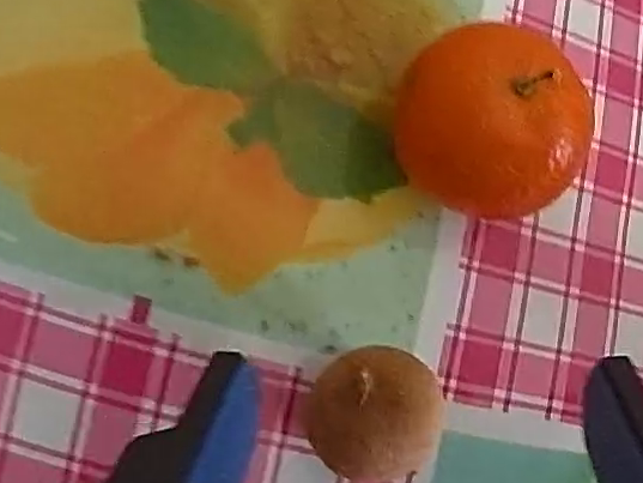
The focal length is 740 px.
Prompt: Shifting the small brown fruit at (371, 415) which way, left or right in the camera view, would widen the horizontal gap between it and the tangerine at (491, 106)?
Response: Left.

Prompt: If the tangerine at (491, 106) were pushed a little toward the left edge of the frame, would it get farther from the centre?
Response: No.

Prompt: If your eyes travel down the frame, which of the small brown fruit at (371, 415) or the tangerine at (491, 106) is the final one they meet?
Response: The small brown fruit.

